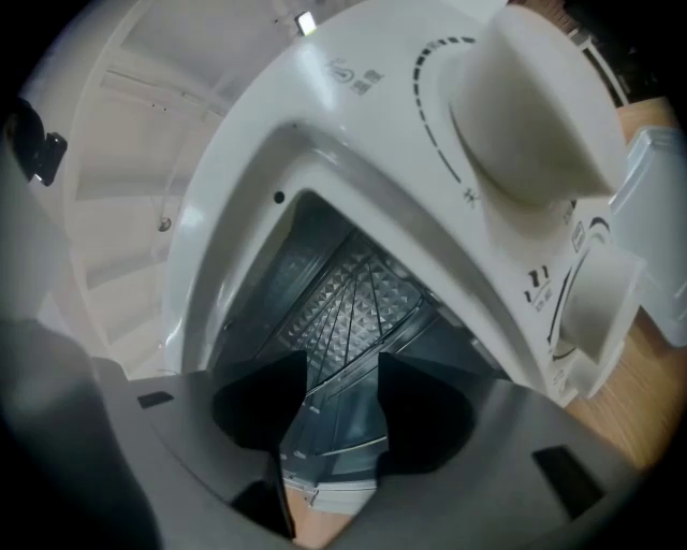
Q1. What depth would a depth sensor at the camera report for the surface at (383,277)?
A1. 28.6 centimetres.

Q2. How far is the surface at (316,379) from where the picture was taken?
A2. 34.0 centimetres.

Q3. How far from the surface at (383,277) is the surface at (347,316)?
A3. 10.6 centimetres.

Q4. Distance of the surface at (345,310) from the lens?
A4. 31.5 centimetres.

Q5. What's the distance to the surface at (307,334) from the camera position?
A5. 34.0 centimetres.

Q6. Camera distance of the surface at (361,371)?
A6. 33.7 centimetres.

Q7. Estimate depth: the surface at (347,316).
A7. 31.7 centimetres.

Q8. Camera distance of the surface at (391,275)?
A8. 28.2 centimetres.

